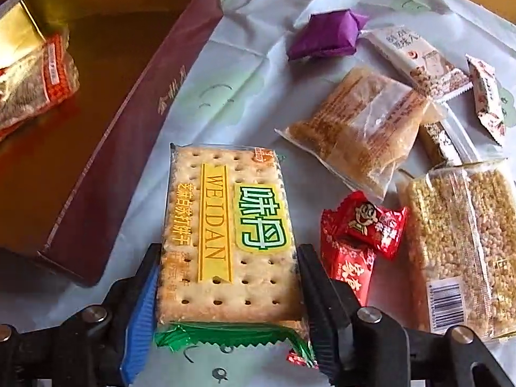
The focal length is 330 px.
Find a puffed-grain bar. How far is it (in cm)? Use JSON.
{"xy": [473, 245], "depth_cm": 13.1}
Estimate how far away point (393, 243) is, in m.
0.146
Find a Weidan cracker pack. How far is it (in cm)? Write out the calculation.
Position in the image: (233, 229)
Edge pixels: (163, 247), (295, 253)
Size in the image = sqrt((295 - 163)^2 + (253 - 247)^2) = 132 px
True size ≈ 4.4 cm
Distance from the camera = focal length * true size / size in the image = 330 * 4.4 / 132 = 11.0 cm
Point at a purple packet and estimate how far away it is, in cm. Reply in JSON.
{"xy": [326, 34], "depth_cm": 23.2}
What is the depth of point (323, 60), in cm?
24.3
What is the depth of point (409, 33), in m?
0.226
